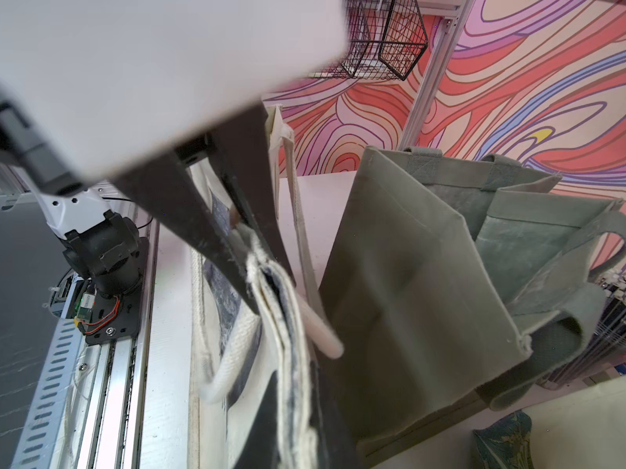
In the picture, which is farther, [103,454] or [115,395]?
[115,395]

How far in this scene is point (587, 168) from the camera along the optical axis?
492mm

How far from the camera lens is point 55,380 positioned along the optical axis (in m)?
0.34

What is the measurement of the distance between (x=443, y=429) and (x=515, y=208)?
0.29 m

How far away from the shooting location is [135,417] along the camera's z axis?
1.099ft

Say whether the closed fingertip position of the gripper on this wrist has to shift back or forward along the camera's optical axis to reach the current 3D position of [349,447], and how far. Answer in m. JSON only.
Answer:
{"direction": "back", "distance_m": 0.030}

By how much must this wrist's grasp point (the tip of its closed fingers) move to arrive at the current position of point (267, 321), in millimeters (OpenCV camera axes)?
(-13, -21, 2)

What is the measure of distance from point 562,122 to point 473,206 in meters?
0.35

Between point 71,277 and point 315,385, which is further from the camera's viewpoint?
point 71,277

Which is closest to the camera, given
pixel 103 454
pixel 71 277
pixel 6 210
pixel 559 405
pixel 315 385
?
pixel 315 385

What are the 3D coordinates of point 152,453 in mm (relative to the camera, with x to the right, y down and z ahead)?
(-199, 252, 314)

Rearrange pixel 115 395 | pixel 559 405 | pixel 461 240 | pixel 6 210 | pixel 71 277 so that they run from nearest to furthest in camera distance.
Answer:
pixel 461 240, pixel 559 405, pixel 115 395, pixel 71 277, pixel 6 210

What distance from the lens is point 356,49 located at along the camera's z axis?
0.56 meters

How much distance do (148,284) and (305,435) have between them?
49.0 cm

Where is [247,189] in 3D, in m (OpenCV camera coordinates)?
(-0.027, -0.017, 0.105)

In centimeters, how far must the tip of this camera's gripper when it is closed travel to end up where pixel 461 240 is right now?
15.4

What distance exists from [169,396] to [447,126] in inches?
33.08

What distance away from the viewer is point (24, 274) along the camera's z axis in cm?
43.8

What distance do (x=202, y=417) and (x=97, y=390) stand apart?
15.0 cm

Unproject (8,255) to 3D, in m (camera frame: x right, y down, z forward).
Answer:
(-0.562, 0.036, 0.458)

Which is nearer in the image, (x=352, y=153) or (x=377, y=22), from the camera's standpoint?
(x=377, y=22)

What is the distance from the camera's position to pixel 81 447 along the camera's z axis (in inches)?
12.00

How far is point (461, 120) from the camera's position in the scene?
70.0 cm

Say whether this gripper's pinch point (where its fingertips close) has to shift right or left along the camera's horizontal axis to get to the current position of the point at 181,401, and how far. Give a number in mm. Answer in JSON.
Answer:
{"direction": "left", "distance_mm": 178}

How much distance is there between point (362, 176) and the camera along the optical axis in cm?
27.9

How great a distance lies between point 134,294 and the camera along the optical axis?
0.43m

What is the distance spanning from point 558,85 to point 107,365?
2.910ft
